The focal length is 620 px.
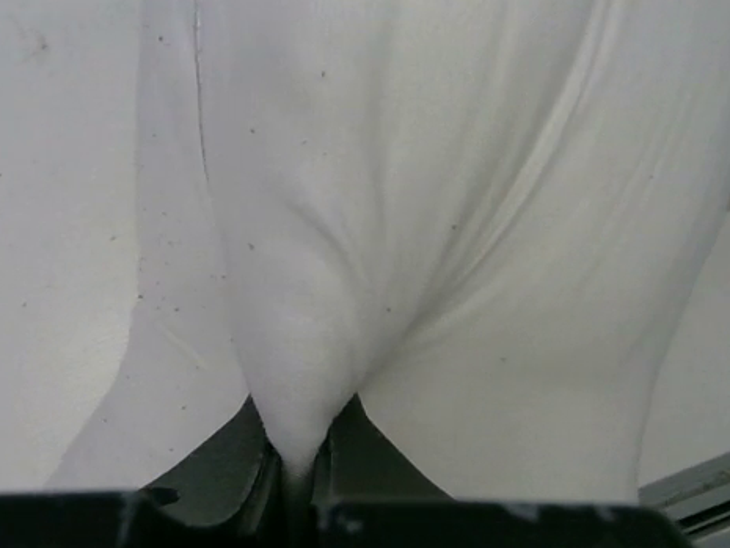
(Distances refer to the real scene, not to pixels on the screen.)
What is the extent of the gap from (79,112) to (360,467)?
1.324 ft

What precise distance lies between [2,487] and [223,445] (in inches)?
14.23

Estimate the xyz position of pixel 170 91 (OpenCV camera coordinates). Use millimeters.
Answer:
(-128, -119, 405)

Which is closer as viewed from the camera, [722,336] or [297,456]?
[297,456]

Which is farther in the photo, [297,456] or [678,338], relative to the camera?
[678,338]

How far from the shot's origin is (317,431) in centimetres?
9.9

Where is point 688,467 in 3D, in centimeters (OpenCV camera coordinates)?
(20.9, 12.5, 39.9)

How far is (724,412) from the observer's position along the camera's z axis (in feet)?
1.334

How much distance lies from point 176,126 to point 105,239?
0.286 feet

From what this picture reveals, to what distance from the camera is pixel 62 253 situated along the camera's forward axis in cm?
39.5

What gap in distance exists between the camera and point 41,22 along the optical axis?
420 mm

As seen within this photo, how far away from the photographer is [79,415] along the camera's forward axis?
1.242 feet

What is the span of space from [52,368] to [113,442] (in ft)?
0.203

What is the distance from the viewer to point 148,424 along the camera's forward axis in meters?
0.380

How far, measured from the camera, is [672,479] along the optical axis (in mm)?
397

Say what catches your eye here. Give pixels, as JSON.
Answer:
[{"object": "pillow", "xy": [468, 156]}]

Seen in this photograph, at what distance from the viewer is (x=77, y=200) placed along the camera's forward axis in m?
0.401
